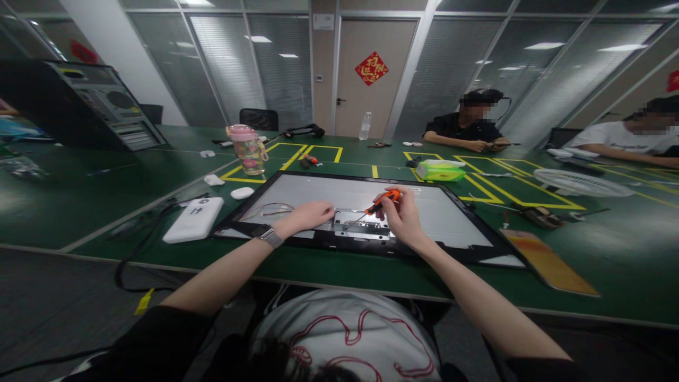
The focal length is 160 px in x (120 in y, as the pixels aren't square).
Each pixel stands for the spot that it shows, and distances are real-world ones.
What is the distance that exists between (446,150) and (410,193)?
1047 millimetres

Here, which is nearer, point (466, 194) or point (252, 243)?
point (252, 243)

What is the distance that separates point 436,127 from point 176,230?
1.859 m

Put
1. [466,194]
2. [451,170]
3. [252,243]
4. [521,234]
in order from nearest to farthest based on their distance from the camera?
[252,243] → [521,234] → [466,194] → [451,170]

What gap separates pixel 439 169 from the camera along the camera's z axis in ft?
1.992

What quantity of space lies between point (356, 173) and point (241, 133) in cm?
42.9

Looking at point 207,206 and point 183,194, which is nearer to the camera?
point 207,206

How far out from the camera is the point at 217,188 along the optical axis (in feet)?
1.703

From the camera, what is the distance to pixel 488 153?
3.582 feet

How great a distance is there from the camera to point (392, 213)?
0.278 m

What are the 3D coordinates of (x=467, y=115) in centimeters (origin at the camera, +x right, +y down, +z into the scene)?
(105.1, -73.2, 129.2)

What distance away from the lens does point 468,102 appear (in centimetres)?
120.5

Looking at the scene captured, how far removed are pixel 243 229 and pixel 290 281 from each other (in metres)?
0.168

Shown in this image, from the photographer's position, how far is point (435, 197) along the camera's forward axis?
51.2 cm

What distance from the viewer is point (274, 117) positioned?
170.8cm

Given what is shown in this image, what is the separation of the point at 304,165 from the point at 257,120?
1.499 m

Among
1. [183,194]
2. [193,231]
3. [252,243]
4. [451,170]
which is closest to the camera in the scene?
[252,243]

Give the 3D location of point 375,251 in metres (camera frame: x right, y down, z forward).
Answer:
(0.079, 0.172, 0.317)

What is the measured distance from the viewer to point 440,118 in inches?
54.43

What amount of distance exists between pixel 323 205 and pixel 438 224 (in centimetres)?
29.4

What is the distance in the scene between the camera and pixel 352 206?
0.428 m

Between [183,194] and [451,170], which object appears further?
[451,170]

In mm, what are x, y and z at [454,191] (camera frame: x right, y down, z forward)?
(406, 30, 554)
